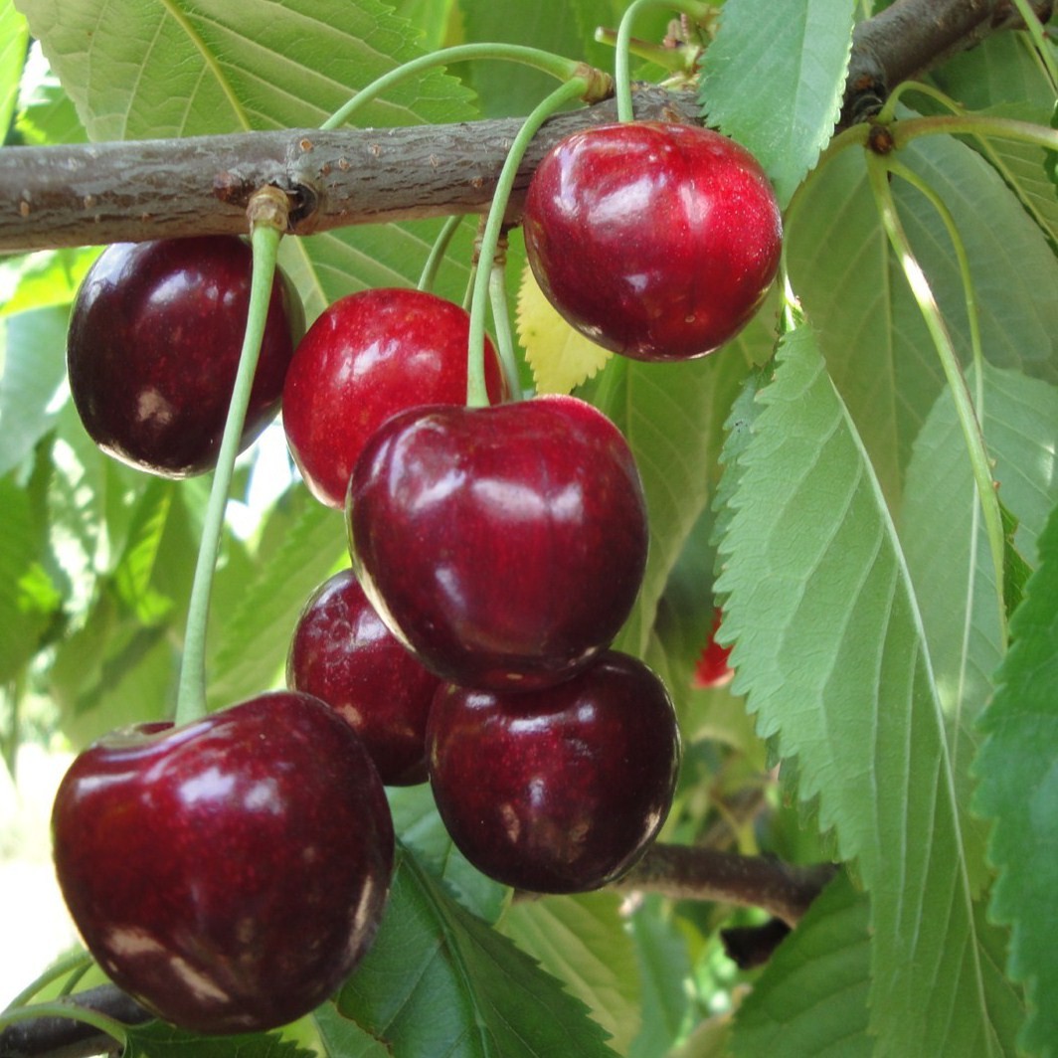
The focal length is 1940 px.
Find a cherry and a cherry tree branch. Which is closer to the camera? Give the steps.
Cherry: pixel (227, 860), depth: about 13.7 cm
Cherry tree branch: pixel (728, 878), depth: about 24.8 cm
Comparison: 13.7 < 24.8
Closer to the camera: cherry
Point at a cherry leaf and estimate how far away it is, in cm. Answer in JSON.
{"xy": [554, 343], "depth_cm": 20.1}
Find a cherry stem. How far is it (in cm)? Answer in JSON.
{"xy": [222, 475], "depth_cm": 14.8}
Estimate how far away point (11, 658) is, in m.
0.29
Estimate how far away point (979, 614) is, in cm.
17.4
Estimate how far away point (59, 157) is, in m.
0.16
